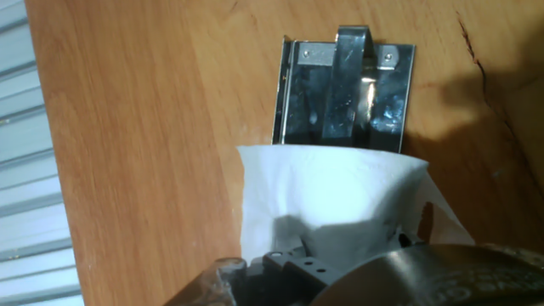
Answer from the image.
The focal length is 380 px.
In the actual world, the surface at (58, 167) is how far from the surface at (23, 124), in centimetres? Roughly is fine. About 6 centimetres.
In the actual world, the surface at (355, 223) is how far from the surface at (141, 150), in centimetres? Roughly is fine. About 24 centimetres.
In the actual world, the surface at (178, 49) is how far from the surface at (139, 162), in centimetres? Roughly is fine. About 11 centimetres.
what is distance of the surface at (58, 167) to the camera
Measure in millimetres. Roughly 375 millimetres from the viewpoint.
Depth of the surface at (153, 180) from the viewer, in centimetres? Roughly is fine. Close to 35 centimetres.
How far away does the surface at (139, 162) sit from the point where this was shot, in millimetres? The surface at (139, 162) sits about 355 millimetres away.
